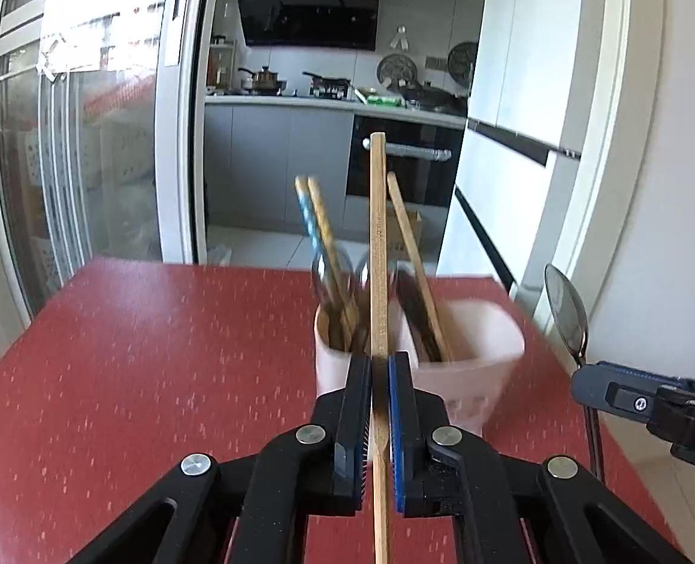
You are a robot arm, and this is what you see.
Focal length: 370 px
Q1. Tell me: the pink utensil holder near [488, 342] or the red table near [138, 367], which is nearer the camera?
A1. the pink utensil holder

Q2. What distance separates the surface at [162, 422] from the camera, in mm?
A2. about 313 millimetres

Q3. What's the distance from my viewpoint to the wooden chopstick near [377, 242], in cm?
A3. about 13.4 centimetres

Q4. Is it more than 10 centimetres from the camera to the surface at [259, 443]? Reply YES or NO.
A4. YES

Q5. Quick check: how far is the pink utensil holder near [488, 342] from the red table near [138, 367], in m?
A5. about 0.376 metres

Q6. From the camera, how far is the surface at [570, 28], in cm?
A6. about 44.9 centimetres

